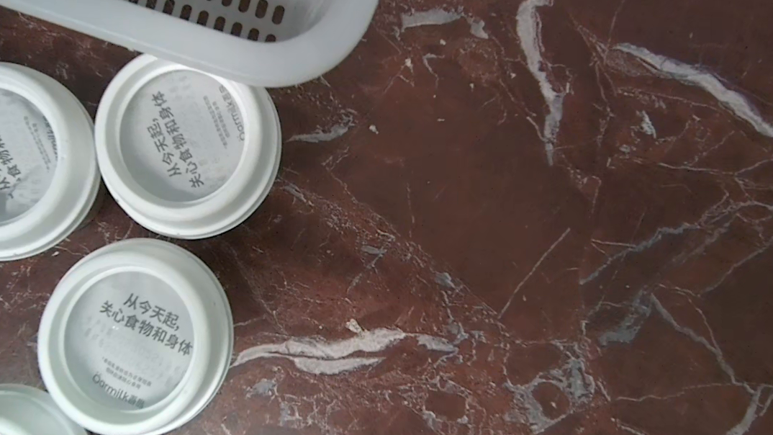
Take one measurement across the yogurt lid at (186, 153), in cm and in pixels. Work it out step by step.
Real span ~ 6.8 cm
Edges: (96, 127), (273, 179)
Span in the image = sqrt((273 - 96)**2 + (179 - 127)**2) = 184 px
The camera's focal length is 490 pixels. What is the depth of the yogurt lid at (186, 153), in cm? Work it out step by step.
Depth = focal length * real span / span in the image = 490 * 6.8 / 184 = 18.1 cm
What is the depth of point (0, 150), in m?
0.194
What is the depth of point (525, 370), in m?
0.262
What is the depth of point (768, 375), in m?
0.265
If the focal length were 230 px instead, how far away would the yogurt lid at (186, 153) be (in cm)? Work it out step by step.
Depth = focal length * real span / span in the image = 230 * 6.8 / 184 = 8.5 cm
